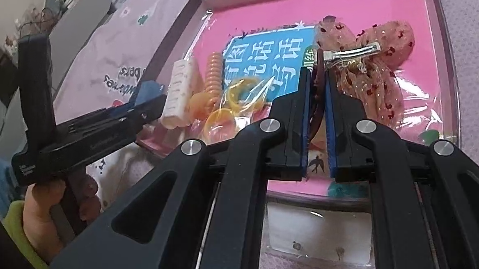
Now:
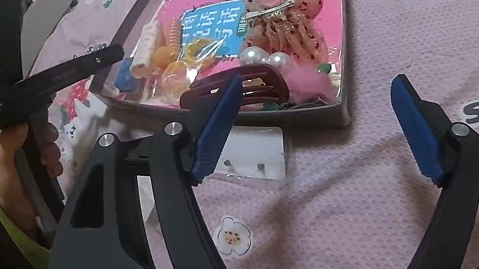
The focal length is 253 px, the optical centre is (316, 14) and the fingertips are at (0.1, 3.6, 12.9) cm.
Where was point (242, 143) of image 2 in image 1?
[318, 226]
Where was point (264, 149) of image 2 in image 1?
[345, 233]
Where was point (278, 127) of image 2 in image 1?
[367, 213]
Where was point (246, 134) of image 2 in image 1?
[323, 217]
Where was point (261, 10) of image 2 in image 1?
[336, 49]
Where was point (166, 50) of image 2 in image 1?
[203, 96]
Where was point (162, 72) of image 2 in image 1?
[203, 124]
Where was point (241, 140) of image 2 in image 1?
[317, 223]
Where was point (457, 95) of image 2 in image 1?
out of view
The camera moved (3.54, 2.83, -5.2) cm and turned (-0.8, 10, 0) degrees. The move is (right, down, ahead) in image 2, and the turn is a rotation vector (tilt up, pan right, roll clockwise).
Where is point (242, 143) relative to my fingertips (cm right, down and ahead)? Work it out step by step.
In image 1: (318, 226)
Lens distortion: too large to triangulate
Depth by eye ~ 15.7 cm
Right of the camera ~ -5.3 cm
Down from the camera ~ 9.2 cm
From the fingertips = (right, down, depth) - fingertips = (-5.3, 9.2, 15.7) - (0.1, 3.6, 12.9) = (-5.4, 5.6, 2.8) cm
If I closed now, would that point be between the fingertips? no
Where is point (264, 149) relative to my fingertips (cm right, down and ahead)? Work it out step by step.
In image 1: (345, 233)
Lens distortion: too large to triangulate
Depth by eye ~ 15.4 cm
Right of the camera ~ -3.6 cm
Down from the camera ~ 9.3 cm
From the fingertips = (right, down, depth) - fingertips = (-3.6, 9.3, 15.4) - (0.1, 3.6, 12.9) = (-3.7, 5.7, 2.5) cm
If I closed now, would that point be between the fingertips? no
